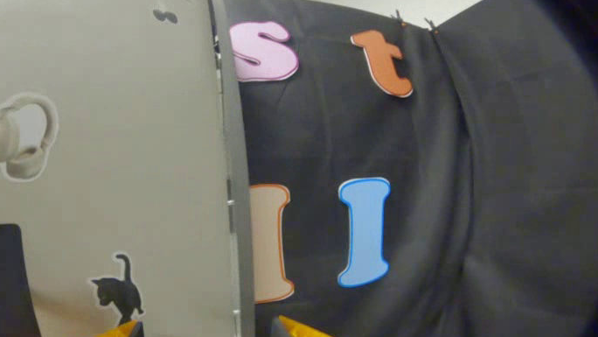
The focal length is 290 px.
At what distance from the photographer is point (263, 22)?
0.727m

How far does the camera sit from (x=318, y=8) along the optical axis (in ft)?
2.613

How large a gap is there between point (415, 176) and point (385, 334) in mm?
522

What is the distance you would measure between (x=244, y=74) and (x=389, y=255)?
65.0cm

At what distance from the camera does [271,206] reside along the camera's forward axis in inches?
25.41

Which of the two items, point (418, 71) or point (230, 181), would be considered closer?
point (230, 181)

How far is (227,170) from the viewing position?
10.19 inches

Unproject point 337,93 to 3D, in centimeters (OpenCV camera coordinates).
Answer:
(11.6, -22.8, 73.6)

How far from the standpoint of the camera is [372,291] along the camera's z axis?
0.688 meters

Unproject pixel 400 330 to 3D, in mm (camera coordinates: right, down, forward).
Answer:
(366, 521, 697)

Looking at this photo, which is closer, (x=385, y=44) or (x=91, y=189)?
(x=91, y=189)

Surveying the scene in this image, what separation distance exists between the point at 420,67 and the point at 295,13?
0.445m

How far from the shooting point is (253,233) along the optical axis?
2.050ft

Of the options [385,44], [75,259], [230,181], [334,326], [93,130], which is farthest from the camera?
[385,44]

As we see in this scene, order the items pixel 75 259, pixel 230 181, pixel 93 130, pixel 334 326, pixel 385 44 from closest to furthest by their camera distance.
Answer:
1. pixel 75 259
2. pixel 93 130
3. pixel 230 181
4. pixel 334 326
5. pixel 385 44

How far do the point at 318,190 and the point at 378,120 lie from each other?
0.950ft

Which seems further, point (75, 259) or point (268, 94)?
point (268, 94)

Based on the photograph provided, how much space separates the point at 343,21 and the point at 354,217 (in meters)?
0.686

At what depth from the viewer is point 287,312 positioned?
0.620 metres

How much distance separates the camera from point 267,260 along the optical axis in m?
0.626

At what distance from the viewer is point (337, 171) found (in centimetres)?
70.1

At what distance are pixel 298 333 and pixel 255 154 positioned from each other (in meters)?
0.564

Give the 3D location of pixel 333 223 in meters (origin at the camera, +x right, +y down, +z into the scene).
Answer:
(0.090, 0.149, 0.681)
